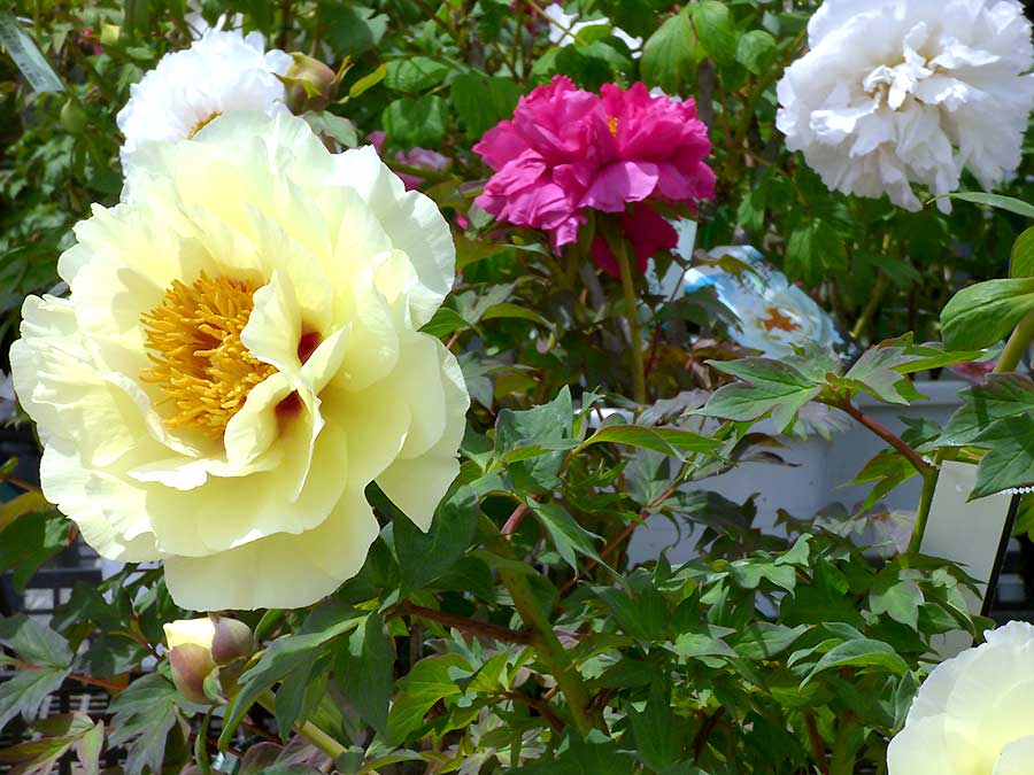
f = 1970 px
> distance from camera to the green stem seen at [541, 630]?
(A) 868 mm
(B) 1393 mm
A
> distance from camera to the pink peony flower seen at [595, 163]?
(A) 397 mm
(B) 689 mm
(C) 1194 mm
C
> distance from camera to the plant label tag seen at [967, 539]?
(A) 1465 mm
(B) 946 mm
B
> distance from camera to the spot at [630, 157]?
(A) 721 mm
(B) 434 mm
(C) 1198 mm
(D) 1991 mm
C
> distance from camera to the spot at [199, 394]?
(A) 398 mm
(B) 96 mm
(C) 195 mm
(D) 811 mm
D
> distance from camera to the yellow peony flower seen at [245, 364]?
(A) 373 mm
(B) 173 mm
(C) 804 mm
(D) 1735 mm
C
